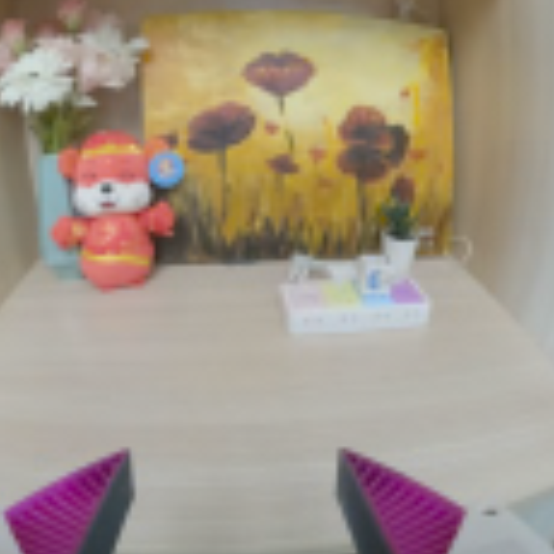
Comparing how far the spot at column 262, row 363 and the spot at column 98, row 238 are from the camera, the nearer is the spot at column 262, row 363.
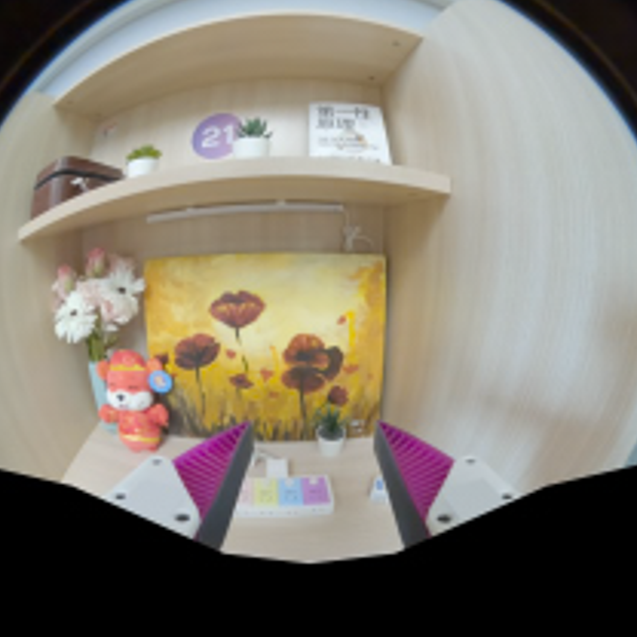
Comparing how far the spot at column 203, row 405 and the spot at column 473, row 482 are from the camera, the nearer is the spot at column 473, row 482.
